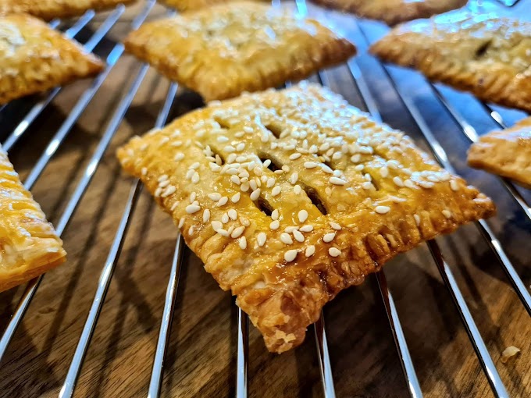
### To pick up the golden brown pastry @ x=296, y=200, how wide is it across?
6.5 centimetres

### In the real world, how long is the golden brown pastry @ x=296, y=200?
9.2 centimetres

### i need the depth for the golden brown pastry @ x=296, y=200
15.5 centimetres

